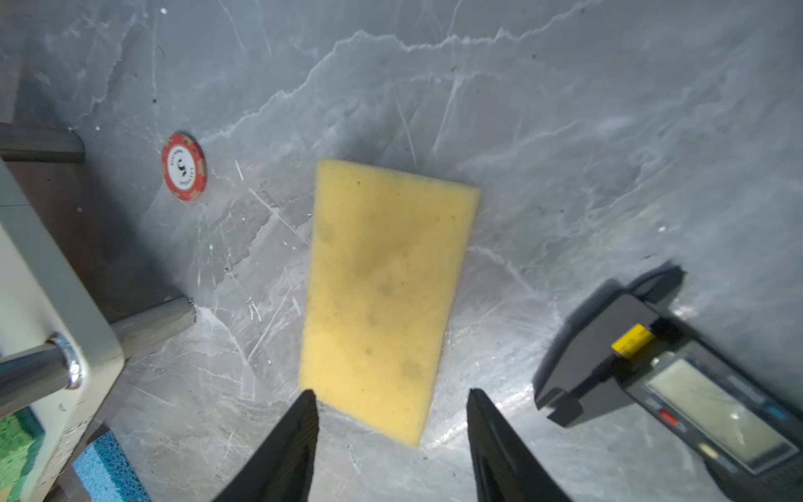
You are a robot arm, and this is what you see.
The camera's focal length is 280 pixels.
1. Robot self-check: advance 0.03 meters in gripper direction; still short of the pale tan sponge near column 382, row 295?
Yep
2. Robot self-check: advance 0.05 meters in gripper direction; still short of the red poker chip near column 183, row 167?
Yep
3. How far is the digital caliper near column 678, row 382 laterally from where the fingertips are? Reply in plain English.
The lateral offset of the digital caliper near column 678, row 382 from the gripper fingertips is 9.8 centimeters right.
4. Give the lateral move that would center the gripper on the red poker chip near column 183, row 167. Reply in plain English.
The side offset from the fingertips to the red poker chip near column 183, row 167 works out to 13.3 centimeters left.
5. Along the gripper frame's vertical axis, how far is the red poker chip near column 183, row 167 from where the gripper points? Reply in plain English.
The TCP, moving up or down in gripper coordinates to center on the red poker chip near column 183, row 167, needs to go 4.6 centimeters up.
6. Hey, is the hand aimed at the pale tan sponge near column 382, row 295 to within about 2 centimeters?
Yep
